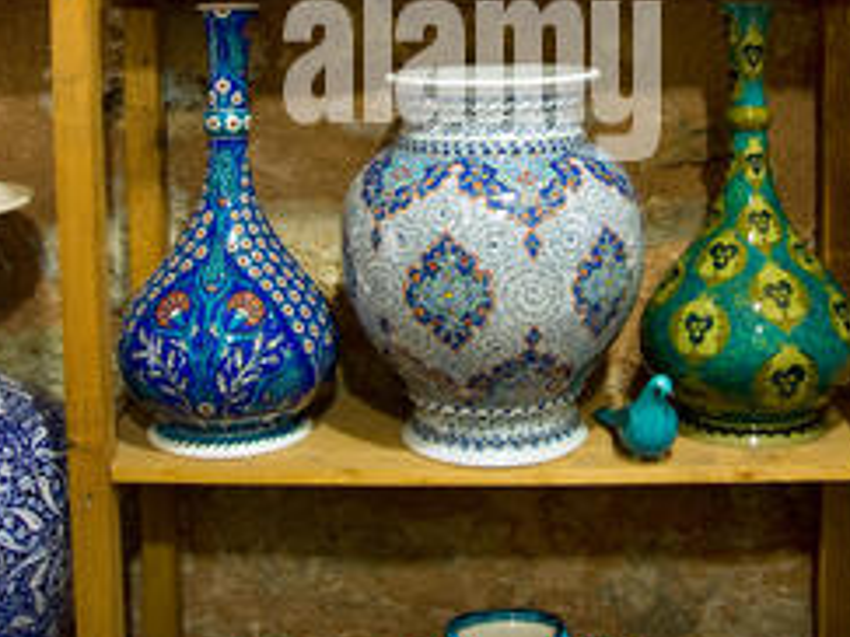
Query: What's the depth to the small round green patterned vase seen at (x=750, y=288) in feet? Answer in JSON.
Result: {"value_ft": 4.5}
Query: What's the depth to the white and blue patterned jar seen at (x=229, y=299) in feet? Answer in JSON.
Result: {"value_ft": 4.4}
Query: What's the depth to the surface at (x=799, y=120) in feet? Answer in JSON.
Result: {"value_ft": 5.1}
